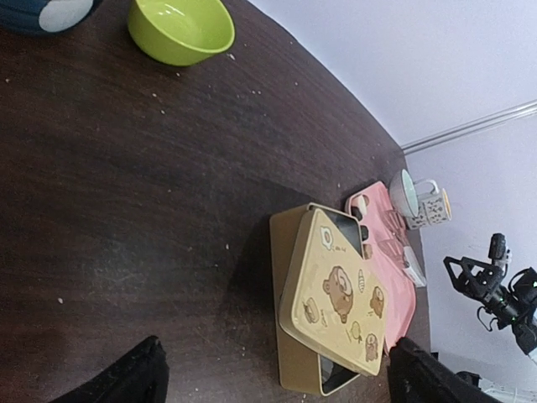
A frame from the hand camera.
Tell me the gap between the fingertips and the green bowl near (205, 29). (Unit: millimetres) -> 307
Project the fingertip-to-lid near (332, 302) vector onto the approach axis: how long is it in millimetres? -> 121
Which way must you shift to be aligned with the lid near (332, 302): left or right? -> right
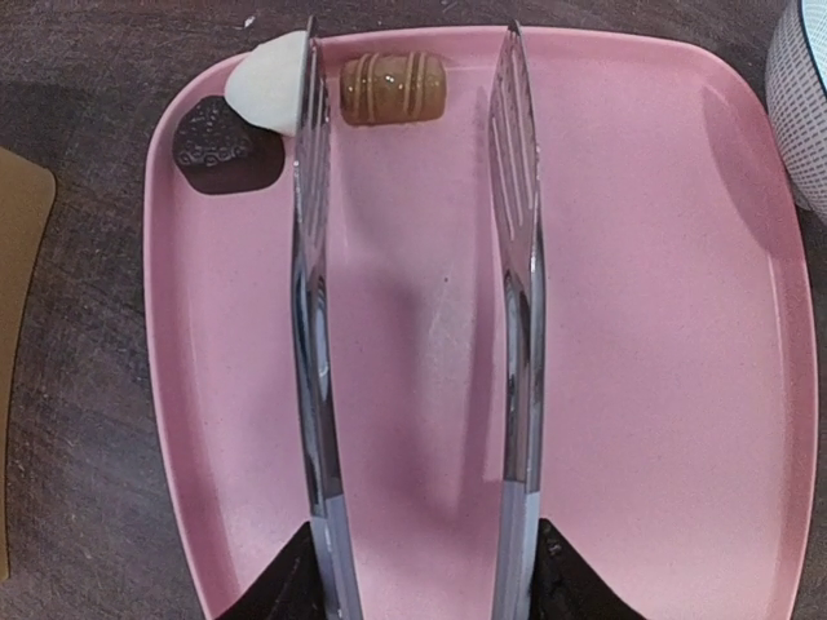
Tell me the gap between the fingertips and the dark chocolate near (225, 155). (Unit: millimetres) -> 113
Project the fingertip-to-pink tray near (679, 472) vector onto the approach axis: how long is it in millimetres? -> 28
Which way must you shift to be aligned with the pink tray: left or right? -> right
